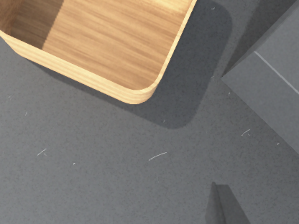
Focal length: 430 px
**What distance is there between the surface at column 154, row 128 and the bin at column 99, row 12?**
Approximately 10 cm.

**What's the depth of the surface at column 154, row 128 in this frame?**
Approximately 35 cm.

**Estimate depth: the bin at column 99, row 12.**
Approximately 36 cm.

**Does the surface at column 195, row 78 fall at a range of less than 60 cm from the camera?**
Yes.

**please estimate depth for the surface at column 278, row 143**
Approximately 36 cm.

**Kindly provide the distance between the surface at column 226, row 65 and the surface at column 165, row 165.**
Approximately 10 cm.

